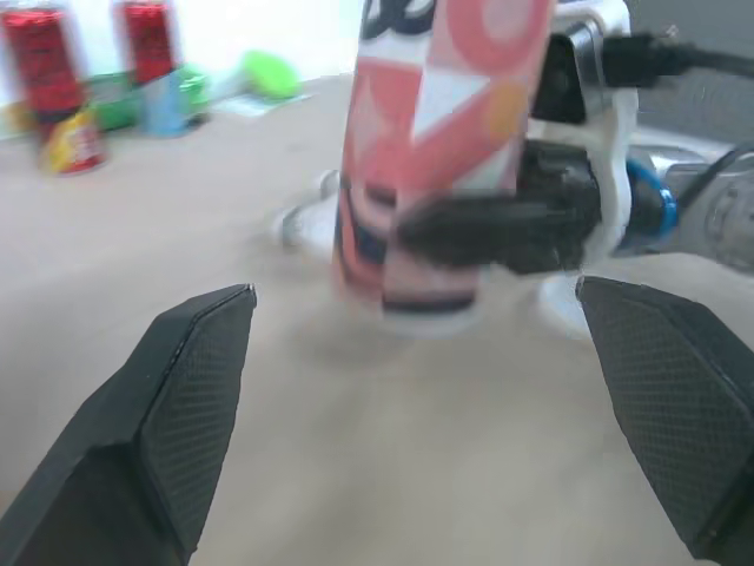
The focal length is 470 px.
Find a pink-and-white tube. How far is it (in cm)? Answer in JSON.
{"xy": [449, 70], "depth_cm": 15.1}
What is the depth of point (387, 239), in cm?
17.1
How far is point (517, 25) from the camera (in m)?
0.15
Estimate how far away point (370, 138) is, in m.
0.17
